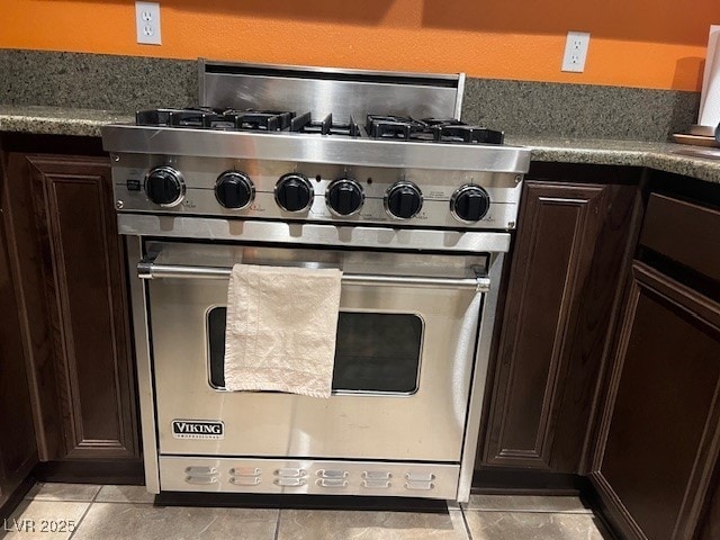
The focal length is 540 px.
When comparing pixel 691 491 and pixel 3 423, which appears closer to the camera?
pixel 691 491

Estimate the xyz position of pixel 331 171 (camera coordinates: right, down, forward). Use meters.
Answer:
(-0.05, -0.19, 1.02)

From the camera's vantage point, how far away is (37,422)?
124 centimetres

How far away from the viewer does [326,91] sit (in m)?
1.46

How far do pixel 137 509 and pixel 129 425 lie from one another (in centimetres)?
22

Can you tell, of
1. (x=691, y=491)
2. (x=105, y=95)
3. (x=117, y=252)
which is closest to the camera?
(x=691, y=491)

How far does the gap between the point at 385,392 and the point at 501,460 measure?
0.37m

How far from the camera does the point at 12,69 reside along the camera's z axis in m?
1.43

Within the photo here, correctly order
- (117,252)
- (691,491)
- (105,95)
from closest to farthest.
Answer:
1. (691,491)
2. (117,252)
3. (105,95)

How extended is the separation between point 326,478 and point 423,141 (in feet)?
2.62

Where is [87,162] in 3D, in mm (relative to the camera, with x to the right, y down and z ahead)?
(-550, -216, 1080)

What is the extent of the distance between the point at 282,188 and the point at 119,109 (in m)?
0.76

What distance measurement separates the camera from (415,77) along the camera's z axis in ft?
4.80

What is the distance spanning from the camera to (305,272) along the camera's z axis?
3.47 ft

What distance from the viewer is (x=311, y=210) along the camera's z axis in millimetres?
1043

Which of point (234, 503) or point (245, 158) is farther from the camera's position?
point (234, 503)

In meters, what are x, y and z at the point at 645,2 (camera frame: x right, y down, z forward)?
(0.79, -0.74, 1.48)

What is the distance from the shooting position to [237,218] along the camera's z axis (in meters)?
1.05

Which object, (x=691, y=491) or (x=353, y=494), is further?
(x=353, y=494)

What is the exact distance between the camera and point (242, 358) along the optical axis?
1.10m

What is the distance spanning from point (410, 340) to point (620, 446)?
0.53 m

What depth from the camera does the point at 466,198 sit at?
3.38 feet

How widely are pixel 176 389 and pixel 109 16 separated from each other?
3.33ft
